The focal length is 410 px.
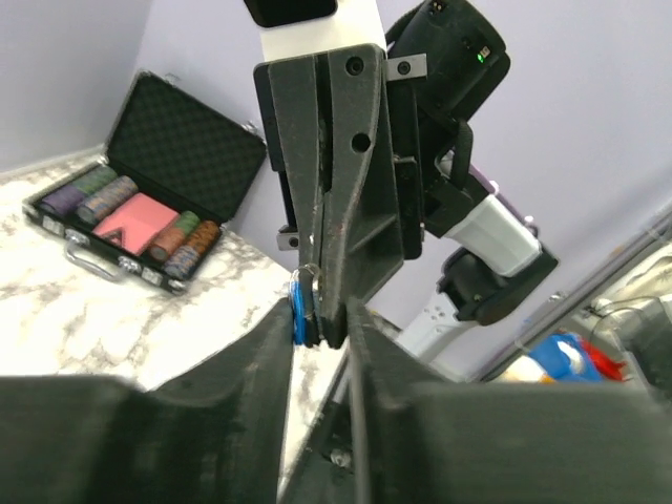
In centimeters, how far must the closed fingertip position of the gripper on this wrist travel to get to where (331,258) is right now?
1.9

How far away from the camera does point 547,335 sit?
0.858 m

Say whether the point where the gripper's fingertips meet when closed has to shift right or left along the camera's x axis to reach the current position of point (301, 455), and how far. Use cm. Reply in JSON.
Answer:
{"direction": "left", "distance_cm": 5.3}

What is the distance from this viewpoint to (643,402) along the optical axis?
32mm

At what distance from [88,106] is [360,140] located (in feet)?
2.951

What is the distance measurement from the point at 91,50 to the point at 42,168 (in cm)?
25.1

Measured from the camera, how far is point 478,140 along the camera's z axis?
0.760m

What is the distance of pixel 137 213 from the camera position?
814mm

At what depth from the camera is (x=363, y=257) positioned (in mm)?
187

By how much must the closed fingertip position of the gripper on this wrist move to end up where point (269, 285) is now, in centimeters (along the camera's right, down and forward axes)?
(-14.7, 4.3, 75.8)

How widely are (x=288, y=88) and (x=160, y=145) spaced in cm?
79.5

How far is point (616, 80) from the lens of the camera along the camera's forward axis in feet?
2.147

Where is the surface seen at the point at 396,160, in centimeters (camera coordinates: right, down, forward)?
(2.8, -4.6, 19.7)

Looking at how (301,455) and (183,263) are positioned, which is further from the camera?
(183,263)

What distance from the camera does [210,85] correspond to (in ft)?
2.847

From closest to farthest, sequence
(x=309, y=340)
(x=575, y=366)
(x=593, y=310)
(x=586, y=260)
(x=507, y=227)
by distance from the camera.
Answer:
(x=309, y=340)
(x=507, y=227)
(x=586, y=260)
(x=593, y=310)
(x=575, y=366)

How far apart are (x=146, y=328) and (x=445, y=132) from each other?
596mm

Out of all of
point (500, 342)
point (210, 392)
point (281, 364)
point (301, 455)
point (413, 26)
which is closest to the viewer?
point (210, 392)

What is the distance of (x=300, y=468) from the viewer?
0.641m

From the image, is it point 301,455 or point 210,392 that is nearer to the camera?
point 210,392

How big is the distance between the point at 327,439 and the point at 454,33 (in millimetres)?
649

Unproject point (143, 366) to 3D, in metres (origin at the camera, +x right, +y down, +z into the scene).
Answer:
(-0.301, 0.169, 0.630)

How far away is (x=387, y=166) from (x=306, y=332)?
90mm

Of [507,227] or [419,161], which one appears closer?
[419,161]

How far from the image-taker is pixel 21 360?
1.806 feet

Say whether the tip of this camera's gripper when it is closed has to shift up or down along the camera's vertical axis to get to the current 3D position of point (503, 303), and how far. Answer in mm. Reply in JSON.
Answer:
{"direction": "down", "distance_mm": 39}

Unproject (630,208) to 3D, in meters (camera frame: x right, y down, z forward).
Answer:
(0.525, -0.088, 0.733)
